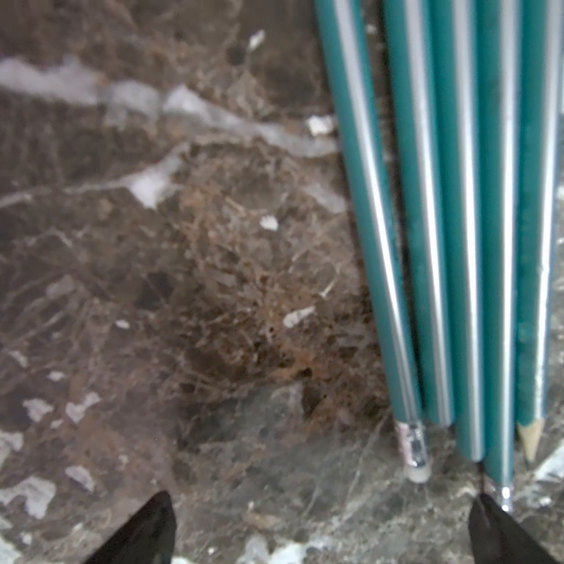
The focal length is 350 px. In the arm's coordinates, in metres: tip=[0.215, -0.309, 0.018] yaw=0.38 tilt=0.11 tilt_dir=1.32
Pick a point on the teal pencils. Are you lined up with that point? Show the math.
Teal pencils: pixel (455, 218)
Going straight down, the gripper lands at: (318, 487)
Error right in the picture ≈ 0.027 m
Error up in the picture ≈ 0.073 m
Picture right, in the arm's axes = (cos(yaw), sin(yaw)) = (cos(0.38), sin(0.38)) = (0.929, 0.371)
Picture up, in the arm's axes = (-sin(yaw), cos(yaw)) = (-0.371, 0.929)
Move = error right × picture right + error up × picture up = 0.027 × (0.929, 0.371) + 0.073 × (-0.371, 0.929) = (-0.002, 0.078) m
New position = tip + move = (0.215, -0.309) + (-0.002, 0.078) = (0.213, -0.231) m
Length of the move = √((-0.002)² + 0.078²) = 0.078 m
Lined up (within 0.02 m)? 0.078 ≥ 0.02, so no
